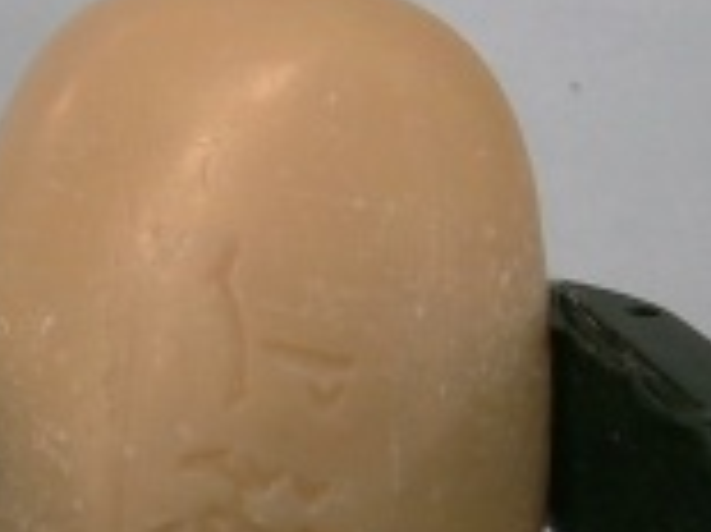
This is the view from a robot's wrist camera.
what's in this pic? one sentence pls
A close-up of a smooth, rounded tan object with marks pressed into its face, with a dark object beside it on the right and a plain pale background.
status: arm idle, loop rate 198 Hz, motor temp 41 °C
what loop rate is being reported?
The loop rate is 198 Hz.
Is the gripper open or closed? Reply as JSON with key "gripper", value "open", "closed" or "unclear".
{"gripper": "unclear"}
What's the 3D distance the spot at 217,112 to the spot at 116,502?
about 36 mm
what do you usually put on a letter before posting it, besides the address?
A postage stamp
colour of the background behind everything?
Light grey
